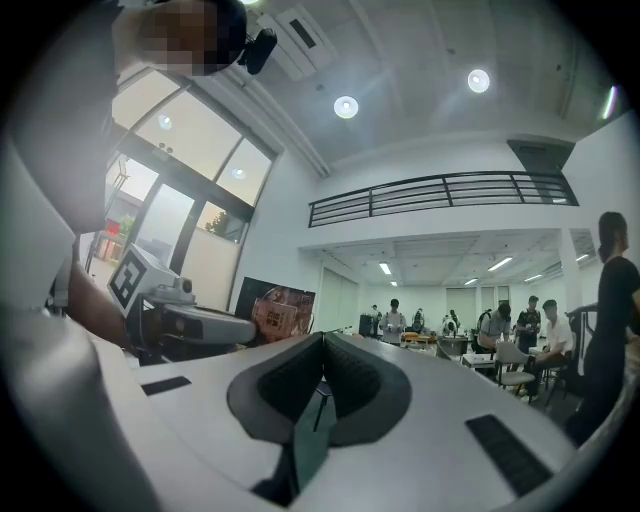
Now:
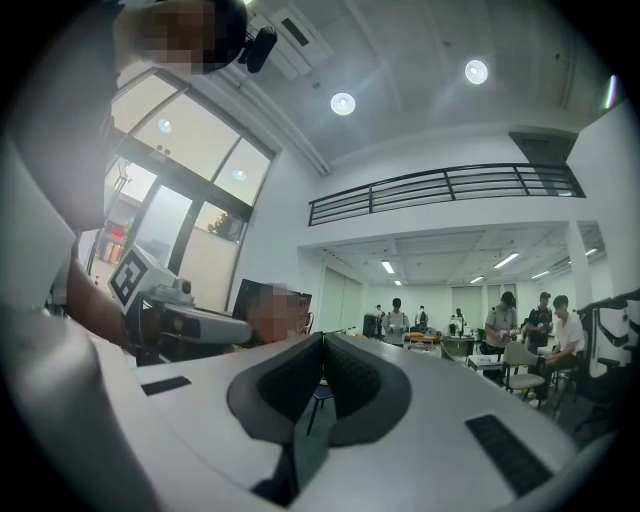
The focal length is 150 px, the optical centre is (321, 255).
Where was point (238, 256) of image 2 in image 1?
[239, 256]
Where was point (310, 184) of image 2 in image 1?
[310, 185]
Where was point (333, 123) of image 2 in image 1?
[335, 126]
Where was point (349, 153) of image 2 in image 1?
[350, 156]
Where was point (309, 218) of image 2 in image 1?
[309, 219]
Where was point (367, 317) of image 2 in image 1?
[363, 317]
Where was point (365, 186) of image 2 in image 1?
[365, 189]
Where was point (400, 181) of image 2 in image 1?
[399, 186]
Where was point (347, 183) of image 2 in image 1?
[347, 185]
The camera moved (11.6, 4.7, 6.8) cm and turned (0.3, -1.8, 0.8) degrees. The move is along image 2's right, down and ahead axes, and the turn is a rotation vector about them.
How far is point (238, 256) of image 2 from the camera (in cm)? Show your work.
Same point in image 1: (239, 256)
Lens distortion: small
With the camera's turn undone = (239, 256) rotated by (-0.3, 1.8, -0.8) degrees = (245, 258)
Disparity in x = 245 - 238 = 7 px, too small to triangulate
Depth by eye ≈ 298.5 cm
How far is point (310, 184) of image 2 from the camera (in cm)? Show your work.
Same point in image 1: (310, 185)
Lens distortion: small
With the camera's turn undone = (310, 185) rotated by (-0.3, 1.8, -0.8) degrees = (314, 186)
Disparity in x = 314 - 310 = 4 px, too small to triangulate
Depth by eye ≈ 457.9 cm
